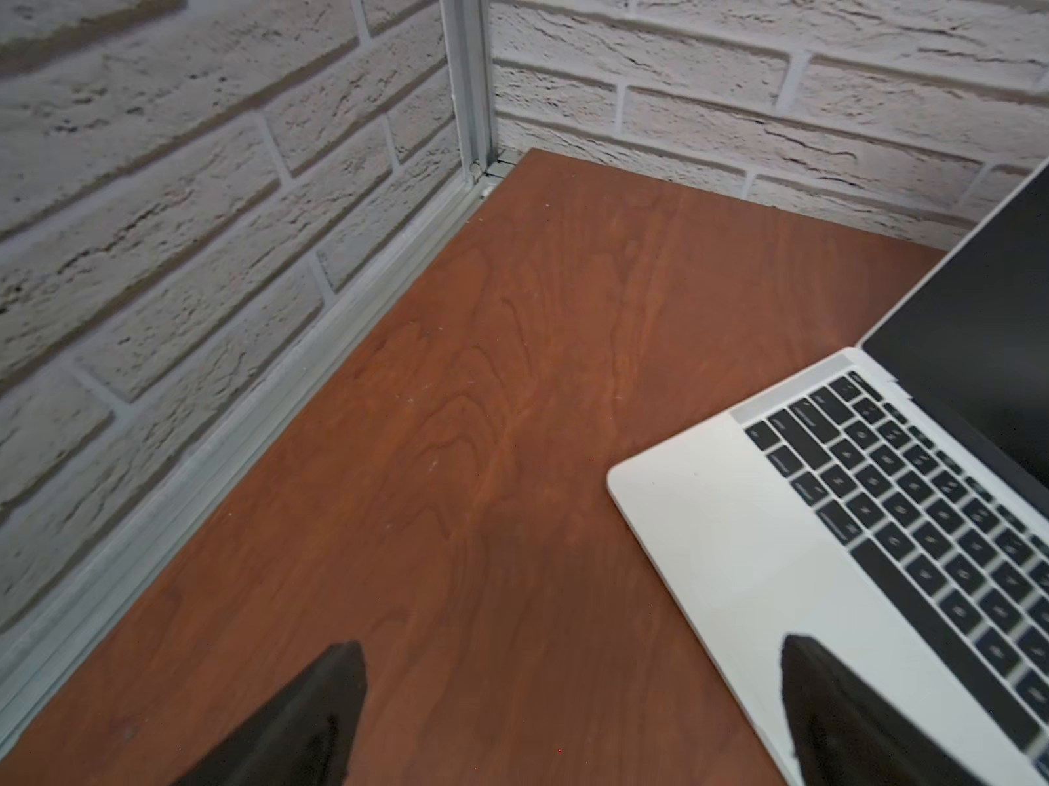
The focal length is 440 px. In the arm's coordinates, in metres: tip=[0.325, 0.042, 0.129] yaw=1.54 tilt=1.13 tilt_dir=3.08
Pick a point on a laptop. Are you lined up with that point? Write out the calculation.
Laptop: pixel (949, 505)
Going straight down, the gripper lands at: (561, 705)
Gap right in the image ≈ 0.219 m
Gap up in the image ≈ 0.088 m
Image right, in the arm's axes = (cos(yaw), sin(yaw)) = (cos(1.54), sin(1.54)) = (0.031, 1.000)
Image up, in the arm's axes = (-sin(yaw), cos(yaw)) = (-1.000, 0.031)
Move = gap right · image right + gap up · image up = 0.219 · (0.031, 1.000) + 0.088 · (-1.000, 0.031) = (-0.081, 0.222) m
Goal = tip + move = (0.325, 0.042) + (-0.081, 0.222) = (0.244, 0.264) m
Length of the move = √((-0.081)² + 0.222²) = 0.236 m
Lined up (within 0.02 m)? 0.236 ≥ 0.02, so no
